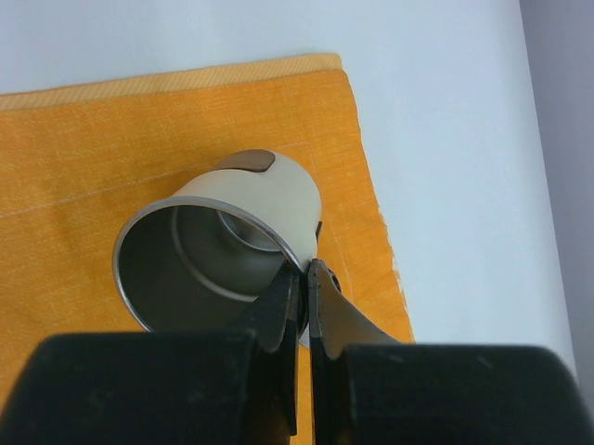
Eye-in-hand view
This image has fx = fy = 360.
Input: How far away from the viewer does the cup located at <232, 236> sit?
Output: 187 mm
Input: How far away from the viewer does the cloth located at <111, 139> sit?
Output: 187 mm
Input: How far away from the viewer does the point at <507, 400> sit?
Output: 30 mm
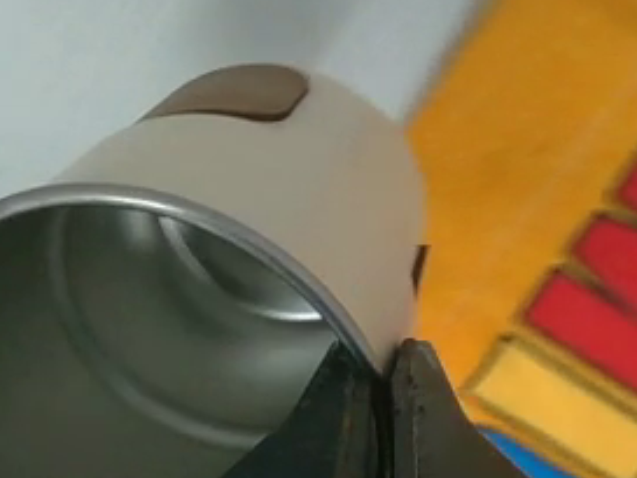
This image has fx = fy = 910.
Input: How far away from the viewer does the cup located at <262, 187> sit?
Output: 133 mm
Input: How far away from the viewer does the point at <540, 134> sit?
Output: 276 mm
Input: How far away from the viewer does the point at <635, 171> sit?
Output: 276 mm
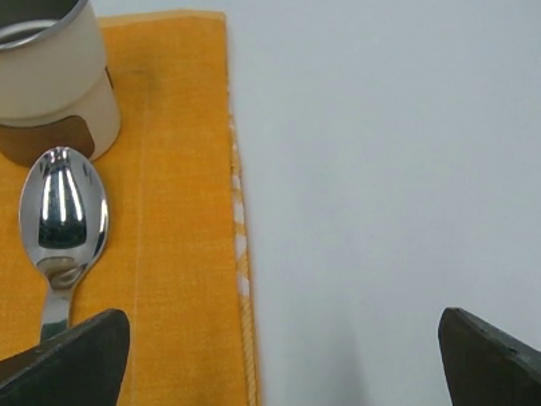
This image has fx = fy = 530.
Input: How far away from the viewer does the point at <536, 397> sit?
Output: 84 mm
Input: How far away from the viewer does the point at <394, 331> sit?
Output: 230 mm
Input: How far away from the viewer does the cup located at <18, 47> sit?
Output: 220 mm
